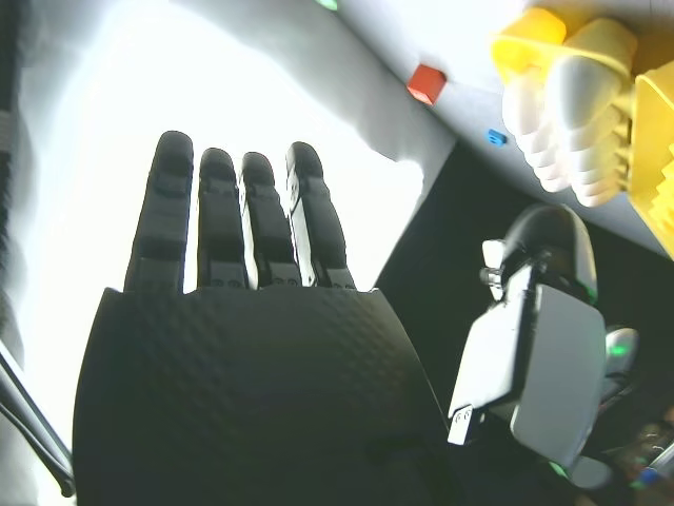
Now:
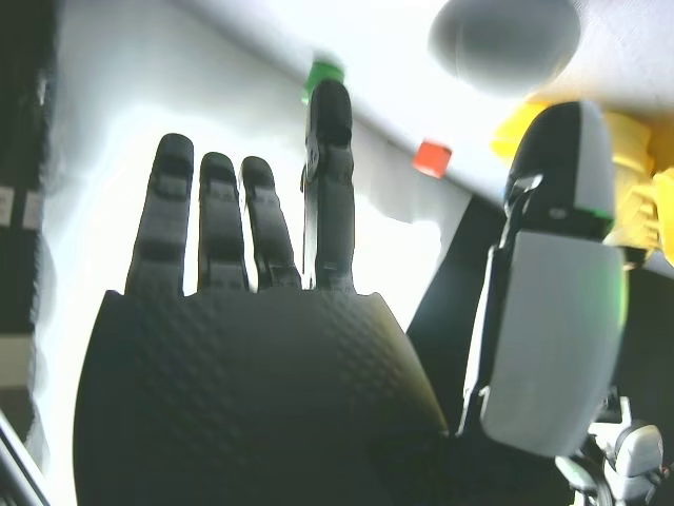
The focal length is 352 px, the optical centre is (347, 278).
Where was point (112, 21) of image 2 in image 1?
out of view
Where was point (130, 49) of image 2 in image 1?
out of view
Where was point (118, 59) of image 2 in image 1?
out of view
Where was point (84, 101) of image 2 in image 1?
out of view
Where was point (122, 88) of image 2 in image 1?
out of view
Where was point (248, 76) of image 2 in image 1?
out of view
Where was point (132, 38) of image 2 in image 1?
out of view
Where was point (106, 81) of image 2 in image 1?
out of view
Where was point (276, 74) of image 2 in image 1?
out of view
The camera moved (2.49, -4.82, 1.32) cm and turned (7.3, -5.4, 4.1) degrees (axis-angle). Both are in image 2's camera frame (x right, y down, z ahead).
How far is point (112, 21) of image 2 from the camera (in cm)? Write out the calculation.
Match in image 1: out of view, so can't triangulate
Depth by eye ≈ 32.4 cm
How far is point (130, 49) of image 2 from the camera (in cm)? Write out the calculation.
Match in image 1: out of view, so can't triangulate
Depth by eye ≈ 33.8 cm
